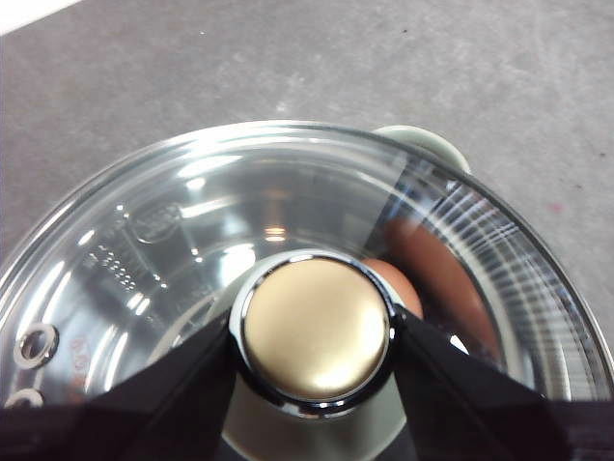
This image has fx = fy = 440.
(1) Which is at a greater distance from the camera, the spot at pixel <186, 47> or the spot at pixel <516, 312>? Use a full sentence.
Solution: Of the pair the spot at pixel <186, 47> and the spot at pixel <516, 312>, the one farther out is the spot at pixel <186, 47>.
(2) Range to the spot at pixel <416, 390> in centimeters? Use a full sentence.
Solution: The spot at pixel <416, 390> sits 10.2 centimetres from the camera.
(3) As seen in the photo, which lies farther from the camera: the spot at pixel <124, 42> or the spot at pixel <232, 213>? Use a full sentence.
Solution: Of the pair the spot at pixel <124, 42> and the spot at pixel <232, 213>, the one farther out is the spot at pixel <124, 42>.
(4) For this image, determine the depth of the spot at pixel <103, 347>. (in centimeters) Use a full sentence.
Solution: The estimated depth of the spot at pixel <103, 347> from the camera is 22.5 centimetres.
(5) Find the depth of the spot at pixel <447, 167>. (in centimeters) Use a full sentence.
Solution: The spot at pixel <447, 167> is at a depth of 22.3 centimetres.
